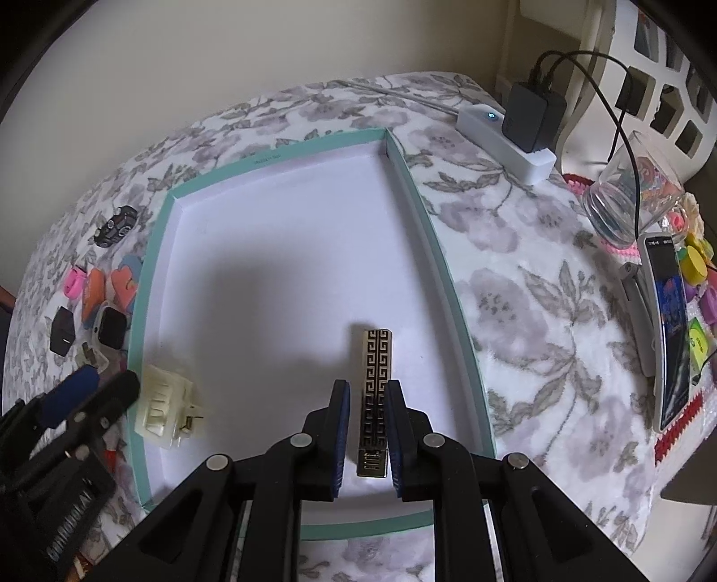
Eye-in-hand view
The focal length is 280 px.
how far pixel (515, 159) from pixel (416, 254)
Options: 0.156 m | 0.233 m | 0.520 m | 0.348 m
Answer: 0.156 m
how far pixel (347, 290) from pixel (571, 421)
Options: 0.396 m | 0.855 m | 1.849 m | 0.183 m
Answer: 0.183 m
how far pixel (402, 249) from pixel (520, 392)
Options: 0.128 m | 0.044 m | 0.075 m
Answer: 0.128 m
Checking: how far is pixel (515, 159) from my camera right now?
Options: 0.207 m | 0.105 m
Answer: 0.207 m
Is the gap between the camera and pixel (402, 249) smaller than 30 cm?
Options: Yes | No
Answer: Yes
